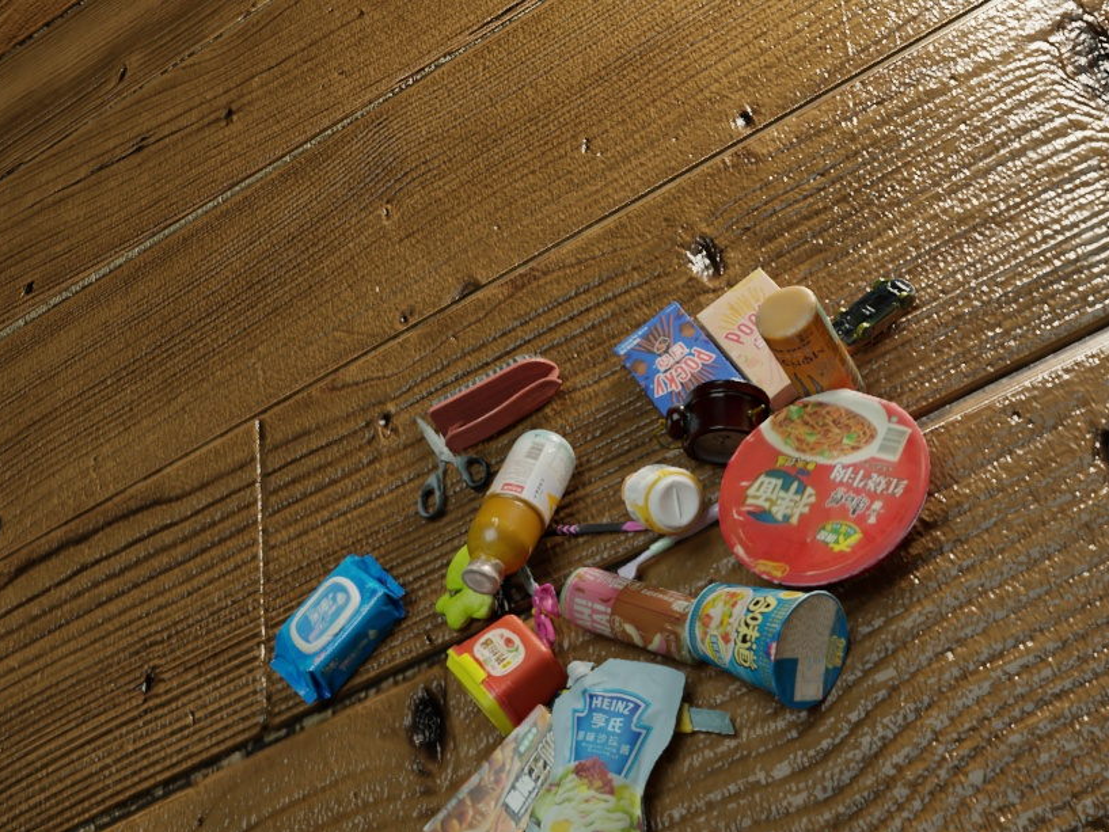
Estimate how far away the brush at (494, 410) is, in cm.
134.8
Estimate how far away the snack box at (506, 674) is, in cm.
115.1
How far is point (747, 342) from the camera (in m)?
1.24
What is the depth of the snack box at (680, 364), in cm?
128.1
